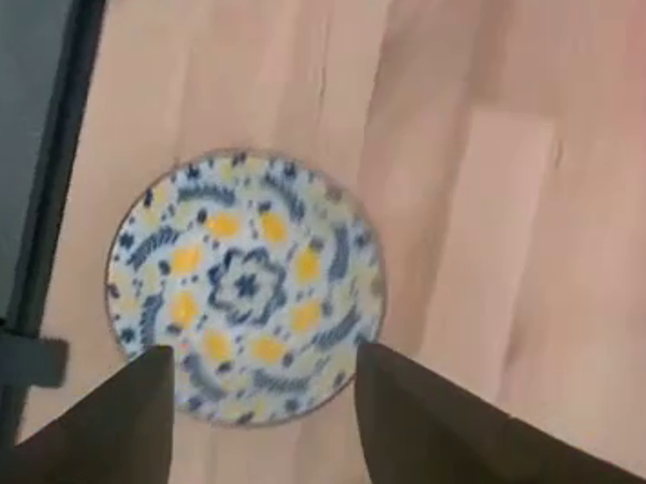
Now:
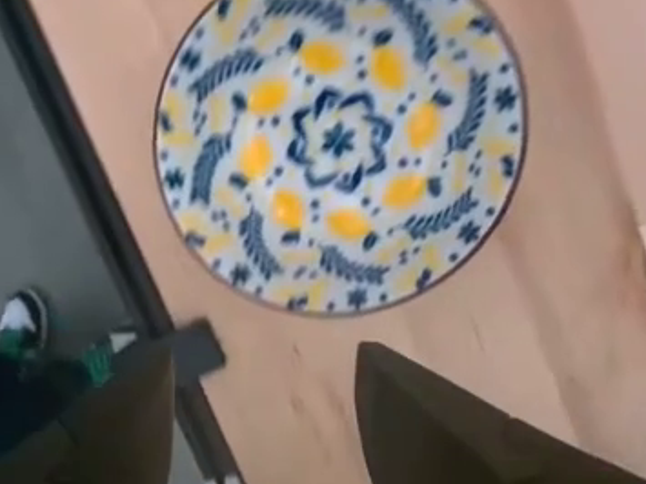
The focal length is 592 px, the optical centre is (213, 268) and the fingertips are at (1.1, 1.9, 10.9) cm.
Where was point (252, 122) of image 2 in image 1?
[200, 235]
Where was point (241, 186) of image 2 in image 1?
[164, 271]
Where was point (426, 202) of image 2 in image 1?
[276, 366]
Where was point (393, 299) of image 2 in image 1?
[218, 418]
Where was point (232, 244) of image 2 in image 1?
[133, 309]
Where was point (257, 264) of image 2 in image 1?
[141, 335]
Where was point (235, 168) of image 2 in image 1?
[168, 257]
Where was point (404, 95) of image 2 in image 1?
[306, 287]
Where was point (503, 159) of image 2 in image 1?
[339, 372]
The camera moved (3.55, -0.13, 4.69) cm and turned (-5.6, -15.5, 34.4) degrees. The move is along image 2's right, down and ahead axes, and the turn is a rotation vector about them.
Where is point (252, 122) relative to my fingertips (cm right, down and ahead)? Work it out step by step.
In image 1: (200, 235)
Lens distortion: small
With the camera's turn undone = (200, 235) rotated by (5.6, 15.5, -34.4) degrees = (319, 144)
Disparity in x = 319 - 252 = 67 px
Pixels from centre = 319 - 213 = 106 px
Depth = (focal length × move right - pixels from centre × move ahead) / disparity = (592 × 3.55 - 106 × 4.69) / 67 = (2101.6 - 497.14) / 67 = 1604.46 / 67 = 23.9 cm
Right of the camera = (x - centre x) × depth / focal length = (252 - 213) × 23.9 / 592 = 1.6 cm
Down from the camera = (y - centre y) × depth / focal length = (122 - 268) × 23.9 / 592 = -5.9 cm
From the fingertips = (right, down, depth) - fingertips = (1.6, -5.9, 23.9) - (1.1, 1.9, 10.9) = (0.5, -7.8, 13.0) cm
Between the fingers? no
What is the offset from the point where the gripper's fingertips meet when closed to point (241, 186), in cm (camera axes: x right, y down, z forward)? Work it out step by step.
In image 1: (164, 271)
Lens distortion: small
With the camera's turn undone = (164, 271) rotated by (5.6, 15.5, -34.4) degrees = (309, 196)
Disparity in x = 309 - 241 = 68 px
Pixels from centre = 309 - 213 = 96 px
Depth = (focal length × move right - pixels from centre × move ahead) / disparity = (592 × 3.55 - 96 × 4.69) / 68 = (2101.6 - 450.24) / 68 = 1651.36 / 68 = 24.3 cm
Right of the camera = (x - centre x) × depth / focal length = (241 - 213) × 24.3 / 592 = 1.1 cm
Down from the camera = (y - centre y) × depth / focal length = (186 - 268) × 24.3 / 592 = -3.4 cm
From the fingertips = (right, down, depth) - fingertips = (1.1, -3.4, 24.3) - (1.1, 1.9, 10.9) = (0.0, -5.3, 13.4) cm
Between the fingers? no
